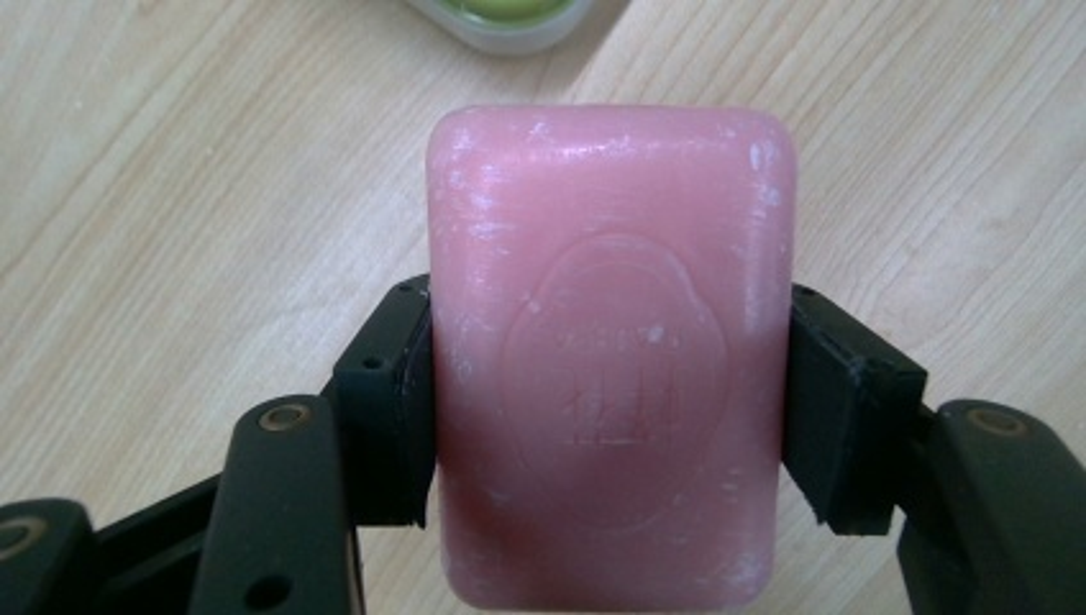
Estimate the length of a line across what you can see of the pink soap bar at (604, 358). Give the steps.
Physical span ≈ 4.6 cm
Opposite edges: (436, 358), (785, 358)
Span in pixels = 785 − 436 = 349 px
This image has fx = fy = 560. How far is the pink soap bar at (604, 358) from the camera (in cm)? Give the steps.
Distance = focal length × physical span ÷ span in pixels = 560 × 4.6 ÷ 349 = 7.4 cm
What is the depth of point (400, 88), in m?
0.156
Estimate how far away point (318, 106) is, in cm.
15.7
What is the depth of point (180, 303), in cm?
16.8
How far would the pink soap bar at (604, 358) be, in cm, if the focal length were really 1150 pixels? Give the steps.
Distance = focal length × physical span ÷ span in pixels = 1150 × 4.6 ÷ 349 = 15.2 cm
